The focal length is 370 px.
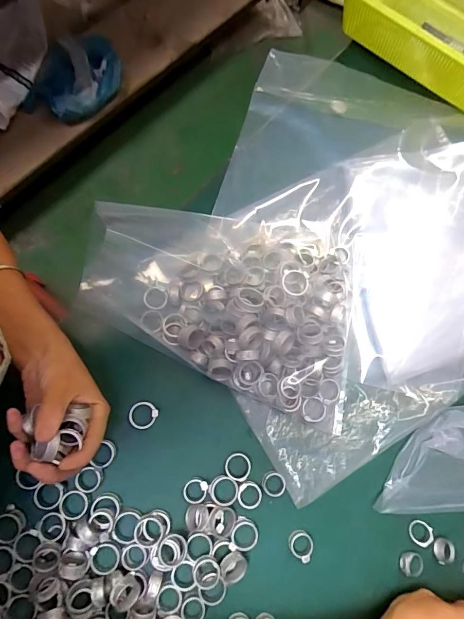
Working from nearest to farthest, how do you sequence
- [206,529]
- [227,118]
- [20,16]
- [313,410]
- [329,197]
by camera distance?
[206,529]
[313,410]
[329,197]
[20,16]
[227,118]

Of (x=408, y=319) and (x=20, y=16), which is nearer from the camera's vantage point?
(x=408, y=319)

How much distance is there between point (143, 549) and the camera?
0.349m

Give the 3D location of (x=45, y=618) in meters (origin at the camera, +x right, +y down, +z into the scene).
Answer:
(-0.158, 0.261, 0.315)

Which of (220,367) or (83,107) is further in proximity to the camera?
(83,107)

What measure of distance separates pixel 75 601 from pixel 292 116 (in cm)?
55.7

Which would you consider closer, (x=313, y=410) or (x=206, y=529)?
(x=206, y=529)

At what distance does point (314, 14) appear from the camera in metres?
1.461

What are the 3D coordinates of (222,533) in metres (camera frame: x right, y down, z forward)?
(-0.009, 0.211, 0.352)

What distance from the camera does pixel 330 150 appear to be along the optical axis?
44.9 cm

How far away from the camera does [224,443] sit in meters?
0.376

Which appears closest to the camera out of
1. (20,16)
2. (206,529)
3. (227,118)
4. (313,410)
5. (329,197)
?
(206,529)

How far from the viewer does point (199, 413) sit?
14.94 inches

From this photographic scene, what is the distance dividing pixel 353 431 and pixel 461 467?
0.350 ft

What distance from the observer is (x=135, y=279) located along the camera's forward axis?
1.308 feet

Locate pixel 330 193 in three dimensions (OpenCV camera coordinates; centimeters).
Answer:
(11.9, -14.0, 45.0)

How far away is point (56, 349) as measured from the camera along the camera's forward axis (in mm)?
339

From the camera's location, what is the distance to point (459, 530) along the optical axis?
0.393 metres

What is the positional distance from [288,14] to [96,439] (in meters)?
1.680

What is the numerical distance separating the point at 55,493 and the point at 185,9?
4.925ft

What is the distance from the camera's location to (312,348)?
37.6 centimetres

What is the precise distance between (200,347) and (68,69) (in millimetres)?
948

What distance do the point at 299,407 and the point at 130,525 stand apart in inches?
7.91
